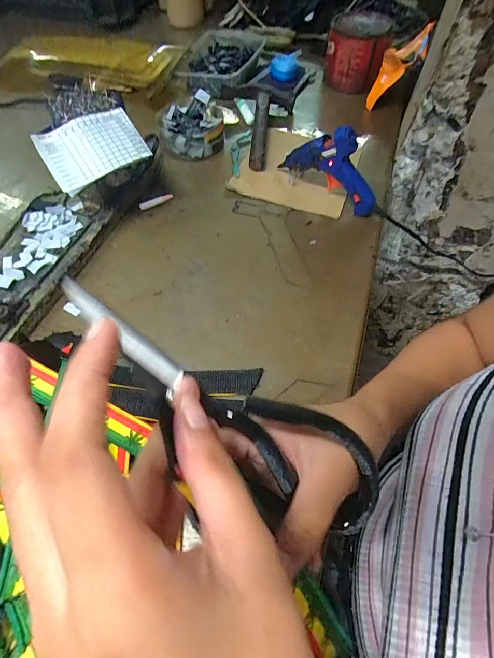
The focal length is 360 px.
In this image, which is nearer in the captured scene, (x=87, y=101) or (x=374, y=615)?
(x=374, y=615)

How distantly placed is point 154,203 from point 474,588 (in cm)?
48.3

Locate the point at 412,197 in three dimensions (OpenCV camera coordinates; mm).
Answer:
(245, -194, 531)

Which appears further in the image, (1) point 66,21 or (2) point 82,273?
(1) point 66,21

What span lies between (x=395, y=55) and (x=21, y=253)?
0.612 metres

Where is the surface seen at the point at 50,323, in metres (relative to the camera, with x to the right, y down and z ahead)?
(-0.208, -0.006, 0.387)

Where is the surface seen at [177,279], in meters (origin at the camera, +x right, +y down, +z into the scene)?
(-0.080, -0.057, 0.420)

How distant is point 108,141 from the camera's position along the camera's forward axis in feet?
1.291

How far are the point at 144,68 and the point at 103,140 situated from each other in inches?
12.71

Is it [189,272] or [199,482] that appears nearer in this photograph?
[199,482]

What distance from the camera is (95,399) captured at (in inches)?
4.01

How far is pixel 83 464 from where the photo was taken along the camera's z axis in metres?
0.091

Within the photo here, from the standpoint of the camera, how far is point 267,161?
1.691ft

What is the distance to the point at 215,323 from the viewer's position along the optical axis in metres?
0.390

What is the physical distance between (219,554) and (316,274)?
0.348 metres

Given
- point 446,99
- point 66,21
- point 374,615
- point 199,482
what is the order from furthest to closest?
point 66,21, point 446,99, point 374,615, point 199,482

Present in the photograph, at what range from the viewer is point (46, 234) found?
0.427 meters

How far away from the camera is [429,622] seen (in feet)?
0.595

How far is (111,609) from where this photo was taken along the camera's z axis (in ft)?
0.270

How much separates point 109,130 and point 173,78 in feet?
1.138

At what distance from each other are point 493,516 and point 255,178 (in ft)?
1.492

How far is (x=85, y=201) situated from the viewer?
0.456 metres

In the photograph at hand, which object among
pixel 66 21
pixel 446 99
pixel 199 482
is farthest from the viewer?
pixel 66 21
